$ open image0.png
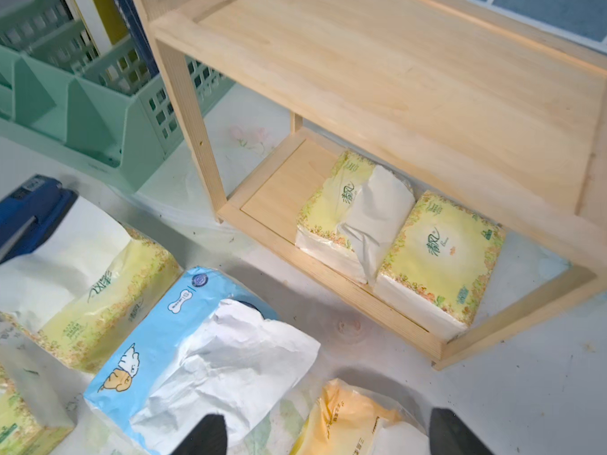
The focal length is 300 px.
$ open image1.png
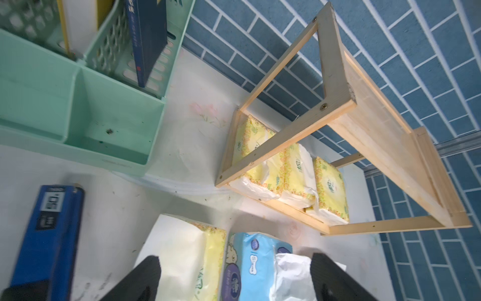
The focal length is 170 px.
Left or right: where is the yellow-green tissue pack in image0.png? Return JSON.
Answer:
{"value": "left"}
